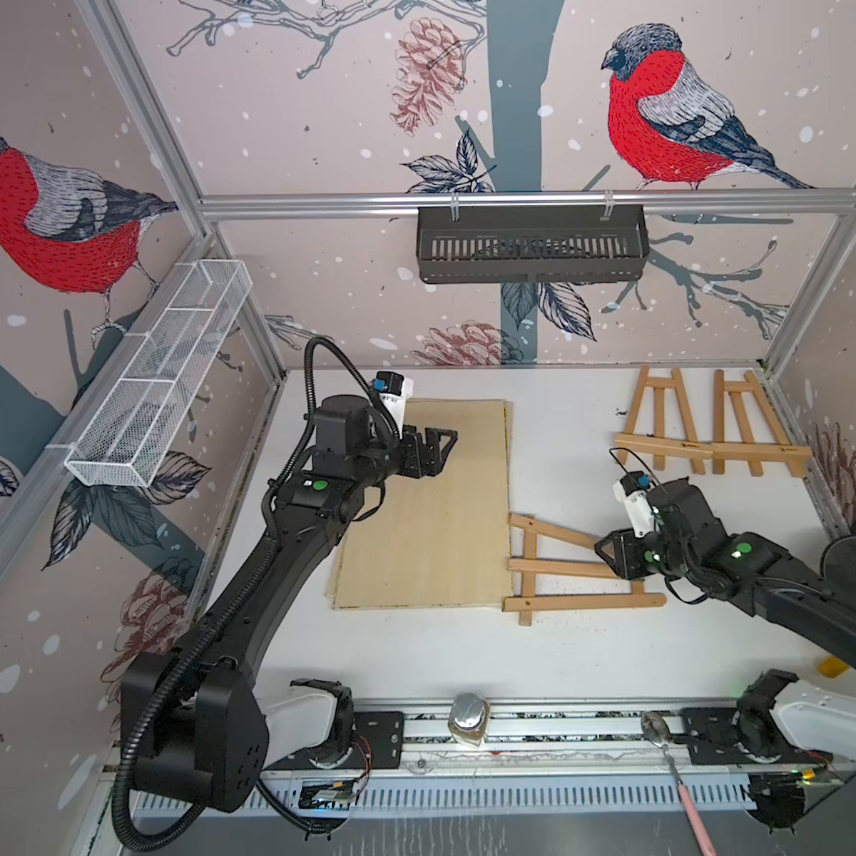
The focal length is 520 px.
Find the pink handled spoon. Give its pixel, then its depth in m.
(654, 725), 0.775 m
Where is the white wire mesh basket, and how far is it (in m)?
(129, 434), 0.717 m
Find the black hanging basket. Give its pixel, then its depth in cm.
(608, 244), 95.3 cm
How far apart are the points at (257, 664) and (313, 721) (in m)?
0.21
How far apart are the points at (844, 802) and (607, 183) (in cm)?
101.2
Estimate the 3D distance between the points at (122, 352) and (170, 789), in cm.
59.3
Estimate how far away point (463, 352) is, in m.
1.24
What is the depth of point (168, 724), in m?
0.43
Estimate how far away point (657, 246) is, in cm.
104.1
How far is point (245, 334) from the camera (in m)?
1.15
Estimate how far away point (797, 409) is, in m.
1.17
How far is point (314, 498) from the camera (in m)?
0.57
